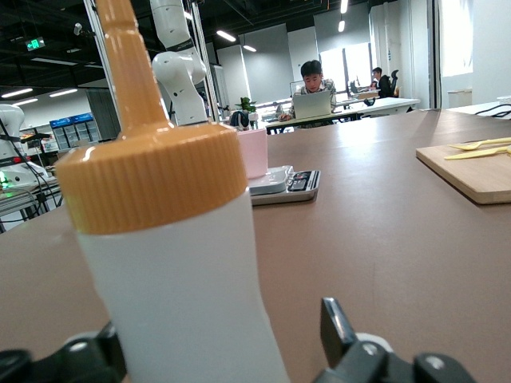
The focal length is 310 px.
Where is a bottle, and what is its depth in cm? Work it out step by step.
Position in the image: (172, 262)
Edges: (71, 217), (246, 180)
Span in the image = √((246 − 71)² + (217 − 180)²) = 179 px
Physical span ≈ 4.8 cm
Distance = focal length × physical span ÷ span in the image = 310 × 4.8 ÷ 179 = 8.3 cm
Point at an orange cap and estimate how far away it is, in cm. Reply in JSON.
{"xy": [152, 167], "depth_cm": 7.1}
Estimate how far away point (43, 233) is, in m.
0.597
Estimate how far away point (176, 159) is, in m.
0.073
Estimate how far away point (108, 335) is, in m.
0.116
